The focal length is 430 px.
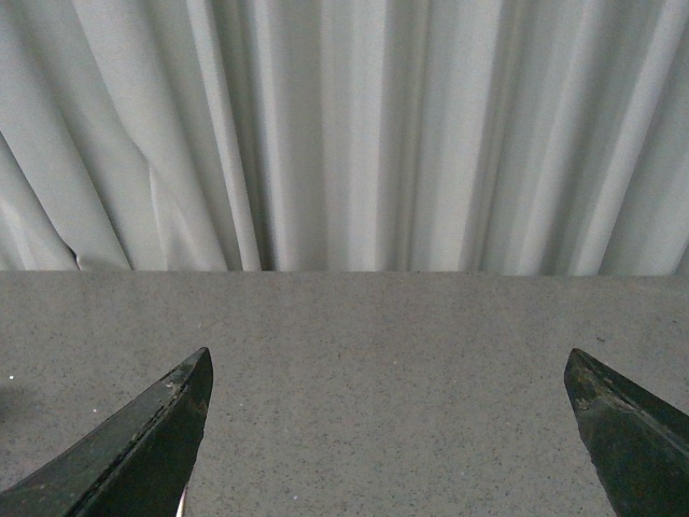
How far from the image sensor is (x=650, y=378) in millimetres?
467

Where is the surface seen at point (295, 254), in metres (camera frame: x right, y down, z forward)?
(-0.077, -0.014, 0.670)

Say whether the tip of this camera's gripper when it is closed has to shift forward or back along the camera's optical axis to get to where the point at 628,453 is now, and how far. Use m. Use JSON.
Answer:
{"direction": "back", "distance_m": 0.021}

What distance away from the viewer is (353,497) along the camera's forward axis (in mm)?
355

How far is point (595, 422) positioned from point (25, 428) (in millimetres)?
510

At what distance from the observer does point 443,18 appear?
52.5cm

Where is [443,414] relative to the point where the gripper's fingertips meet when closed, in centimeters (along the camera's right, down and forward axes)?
(9.0, 12.8, 32.7)

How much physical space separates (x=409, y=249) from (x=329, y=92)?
275 millimetres

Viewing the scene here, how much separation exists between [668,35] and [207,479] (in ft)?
2.226

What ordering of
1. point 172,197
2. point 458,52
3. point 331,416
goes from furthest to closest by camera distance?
point 172,197 → point 458,52 → point 331,416

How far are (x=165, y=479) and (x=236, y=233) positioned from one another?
0.598 metres

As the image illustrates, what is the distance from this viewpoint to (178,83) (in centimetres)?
53.7

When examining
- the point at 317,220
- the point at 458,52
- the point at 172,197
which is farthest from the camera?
the point at 317,220

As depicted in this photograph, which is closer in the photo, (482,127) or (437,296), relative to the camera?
(482,127)

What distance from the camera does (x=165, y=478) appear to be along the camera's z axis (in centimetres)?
7.9

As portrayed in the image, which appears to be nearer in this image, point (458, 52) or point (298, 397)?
point (298, 397)

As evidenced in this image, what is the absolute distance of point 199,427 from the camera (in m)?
0.092

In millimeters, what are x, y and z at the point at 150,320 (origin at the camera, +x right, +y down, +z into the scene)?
(-257, 75, 562)

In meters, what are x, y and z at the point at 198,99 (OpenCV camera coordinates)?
(-0.189, -0.212, 0.551)

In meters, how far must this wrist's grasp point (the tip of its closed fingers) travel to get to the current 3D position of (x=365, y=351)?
0.415

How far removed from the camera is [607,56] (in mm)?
532

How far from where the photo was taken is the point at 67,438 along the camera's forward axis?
406 mm

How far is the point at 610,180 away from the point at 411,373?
395mm

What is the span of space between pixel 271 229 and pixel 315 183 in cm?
9.7

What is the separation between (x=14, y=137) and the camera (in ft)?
1.726

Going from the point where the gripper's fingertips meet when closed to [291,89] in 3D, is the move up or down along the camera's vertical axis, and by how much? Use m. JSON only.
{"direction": "up", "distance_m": 0.244}
